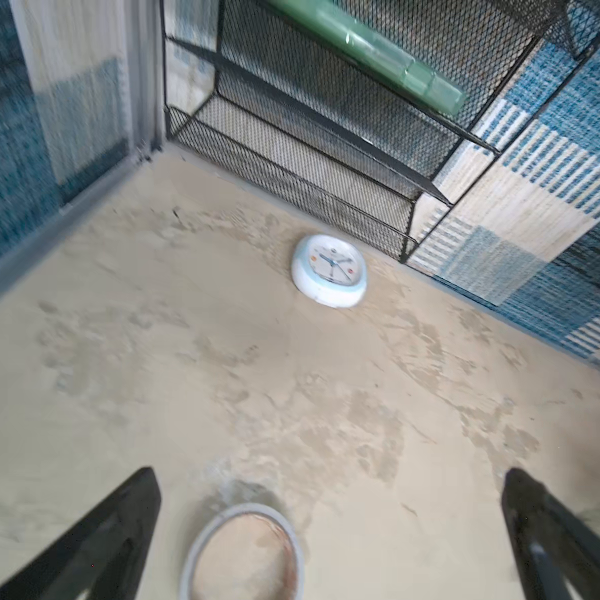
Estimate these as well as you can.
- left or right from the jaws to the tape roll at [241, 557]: left
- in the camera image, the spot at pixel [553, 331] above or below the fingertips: above
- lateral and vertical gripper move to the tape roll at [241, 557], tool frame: left: 0.070 m / down: 0.198 m
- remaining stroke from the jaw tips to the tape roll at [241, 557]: 0.085 m
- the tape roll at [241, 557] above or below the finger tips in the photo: below
